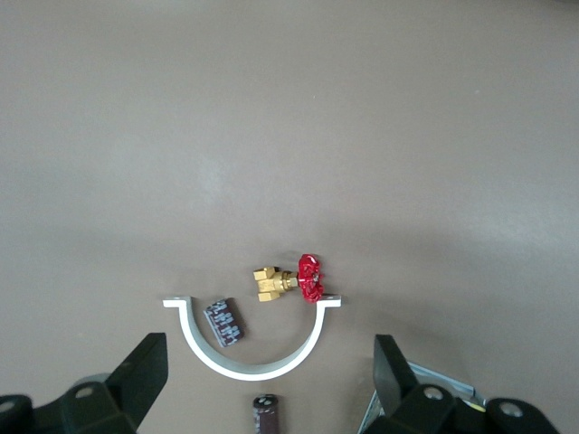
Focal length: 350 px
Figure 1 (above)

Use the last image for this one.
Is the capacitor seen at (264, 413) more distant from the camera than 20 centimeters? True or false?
true
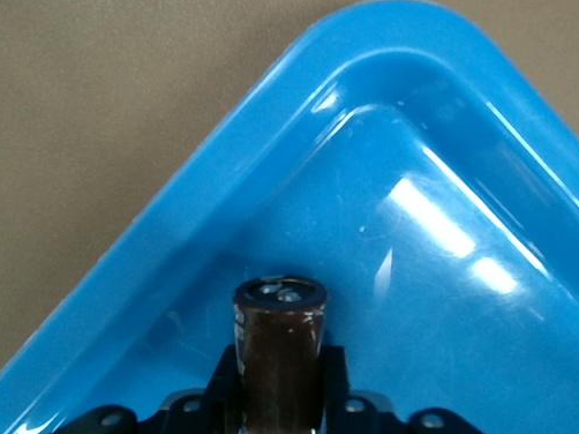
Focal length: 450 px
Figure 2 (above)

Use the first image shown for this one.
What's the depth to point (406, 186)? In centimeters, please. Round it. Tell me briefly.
Its depth is about 39 centimeters.
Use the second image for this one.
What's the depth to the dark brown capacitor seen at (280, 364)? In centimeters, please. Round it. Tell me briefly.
Its depth is about 13 centimeters.
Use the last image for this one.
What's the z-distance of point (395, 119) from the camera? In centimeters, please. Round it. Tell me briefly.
That's 14 centimeters.
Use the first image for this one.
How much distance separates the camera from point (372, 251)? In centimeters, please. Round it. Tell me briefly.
Looks like 39 centimeters.
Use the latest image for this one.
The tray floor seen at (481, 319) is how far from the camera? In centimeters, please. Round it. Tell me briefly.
16 centimeters or so.
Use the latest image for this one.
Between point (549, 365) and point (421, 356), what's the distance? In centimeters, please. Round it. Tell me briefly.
Estimated: 5 centimeters.
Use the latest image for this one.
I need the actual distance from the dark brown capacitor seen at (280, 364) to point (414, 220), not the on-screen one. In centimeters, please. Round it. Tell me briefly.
Looks like 6 centimeters.
